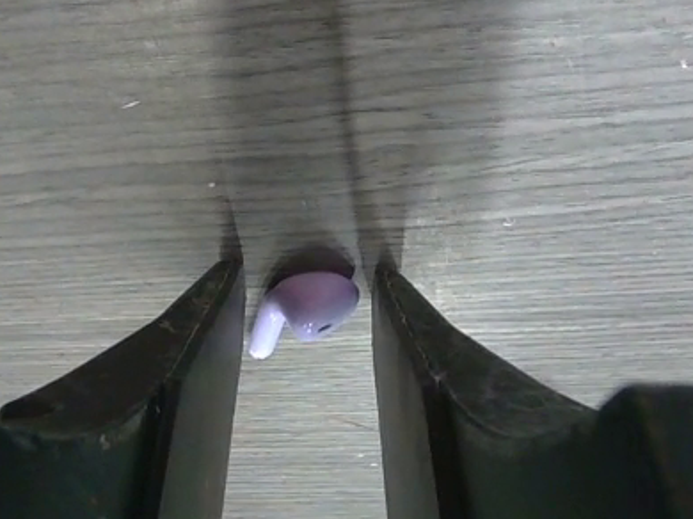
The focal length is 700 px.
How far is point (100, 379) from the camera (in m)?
0.084
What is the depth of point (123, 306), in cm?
15.8
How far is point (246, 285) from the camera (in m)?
0.152
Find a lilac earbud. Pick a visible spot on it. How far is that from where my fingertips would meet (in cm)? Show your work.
Where the fingertips would meet: pixel (304, 277), depth: about 14.9 cm
Lilac earbud: pixel (317, 303), depth: about 14.5 cm
Ahead = object depth - fingertip depth = 14.5 - 14.9 = -0.4 cm
Right of the fingertips: about 0.3 cm
Down from the fingertips: about 0.5 cm
Straight-line distance = sqrt(ahead^2 + right^2 + down^2) = sqrt((-0.4)^2 + 0.3^2 + 0.5^2) = 0.7 cm
